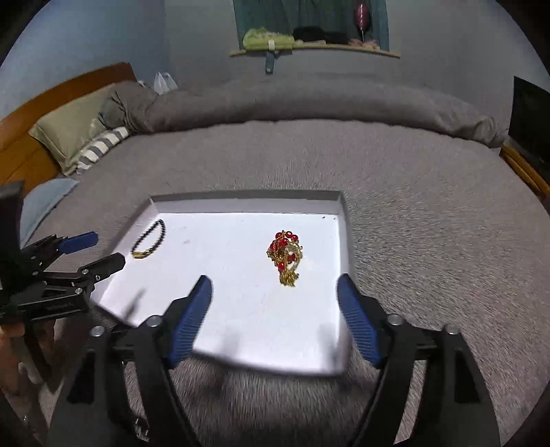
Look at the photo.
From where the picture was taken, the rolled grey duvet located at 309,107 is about 54 cm away.
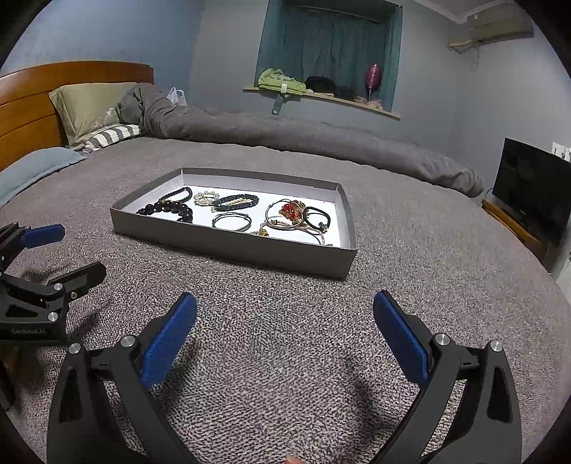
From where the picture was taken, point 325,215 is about 31 cm away.
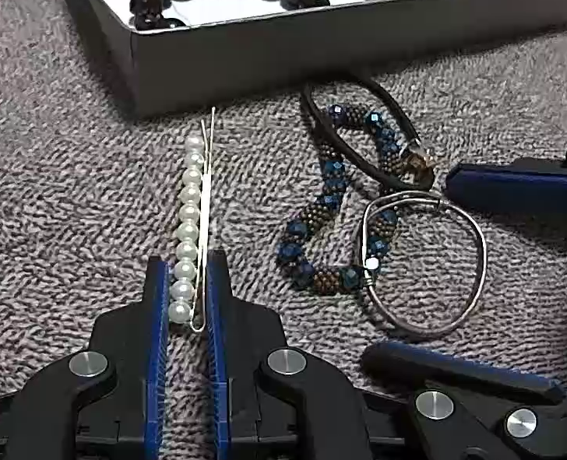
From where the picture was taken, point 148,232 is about 13 cm away.
